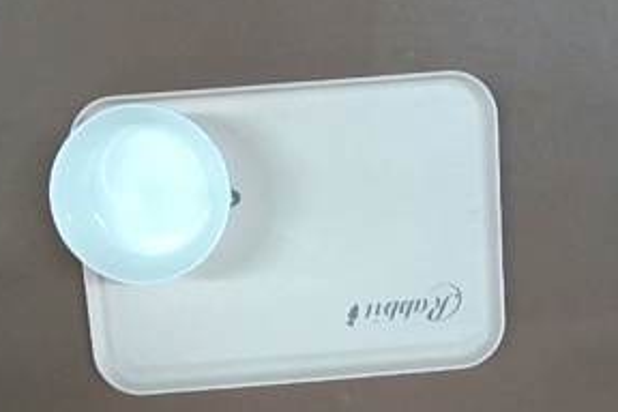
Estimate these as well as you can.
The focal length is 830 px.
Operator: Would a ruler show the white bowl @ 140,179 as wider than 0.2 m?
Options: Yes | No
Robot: No
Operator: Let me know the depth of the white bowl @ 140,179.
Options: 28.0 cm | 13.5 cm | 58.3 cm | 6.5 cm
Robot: 58.3 cm
